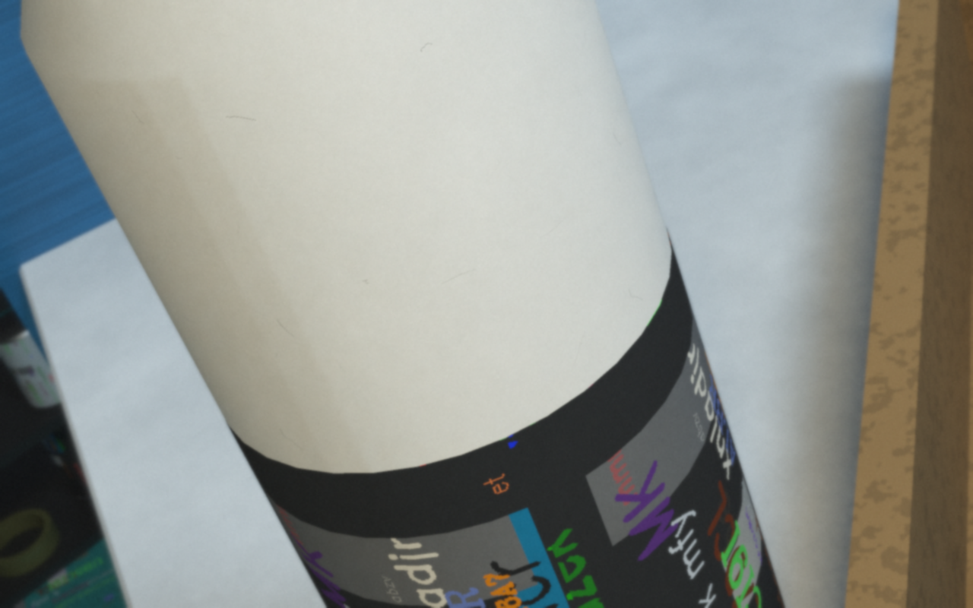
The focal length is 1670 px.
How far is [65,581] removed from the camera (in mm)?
2059

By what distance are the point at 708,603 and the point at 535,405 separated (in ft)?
0.22

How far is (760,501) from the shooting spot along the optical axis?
46.2 centimetres

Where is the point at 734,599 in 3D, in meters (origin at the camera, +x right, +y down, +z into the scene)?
(0.047, 0.056, 0.319)

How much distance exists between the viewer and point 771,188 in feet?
1.90

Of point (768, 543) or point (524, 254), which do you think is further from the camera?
point (768, 543)

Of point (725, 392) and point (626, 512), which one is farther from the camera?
point (725, 392)

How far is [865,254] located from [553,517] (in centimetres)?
28.0

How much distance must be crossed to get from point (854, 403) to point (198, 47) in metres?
0.30

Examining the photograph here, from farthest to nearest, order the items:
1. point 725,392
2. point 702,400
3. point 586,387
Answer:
point 725,392 > point 702,400 > point 586,387

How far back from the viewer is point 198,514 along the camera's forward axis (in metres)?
0.54

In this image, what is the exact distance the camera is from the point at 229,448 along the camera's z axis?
56.0cm

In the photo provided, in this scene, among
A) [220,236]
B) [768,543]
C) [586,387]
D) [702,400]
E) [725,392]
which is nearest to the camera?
[220,236]

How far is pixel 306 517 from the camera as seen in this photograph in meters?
0.29

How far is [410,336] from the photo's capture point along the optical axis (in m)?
0.26

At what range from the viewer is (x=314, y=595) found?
0.49 m

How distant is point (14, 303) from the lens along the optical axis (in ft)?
2.35

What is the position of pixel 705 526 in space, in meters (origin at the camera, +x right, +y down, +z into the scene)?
(0.040, 0.041, 0.306)

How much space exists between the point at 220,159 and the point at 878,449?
0.579ft

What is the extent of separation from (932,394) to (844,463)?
78mm

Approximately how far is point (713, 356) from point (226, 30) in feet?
1.03

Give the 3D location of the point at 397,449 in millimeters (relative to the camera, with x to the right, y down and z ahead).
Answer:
(-14, 24, 270)
